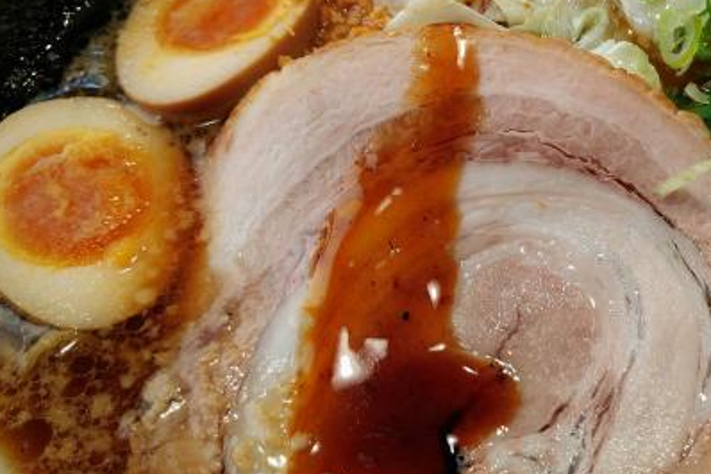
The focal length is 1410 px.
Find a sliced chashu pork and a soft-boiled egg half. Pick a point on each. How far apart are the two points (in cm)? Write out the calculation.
Sliced chashu pork: at (549, 297), depth ≈ 29.0 cm
Soft-boiled egg half: at (77, 211), depth ≈ 30.1 cm
Difference across the image ≈ 10.2 cm
Depth difference = 30.1 - 29.0 = 1.1 cm
Distance = sqrt(difference across the image^2 + depth difference^2) = sqrt(10.2^2 + 1.1^2) = 10.3 cm
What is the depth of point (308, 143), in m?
0.301
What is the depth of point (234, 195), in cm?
29.9
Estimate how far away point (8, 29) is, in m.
0.333
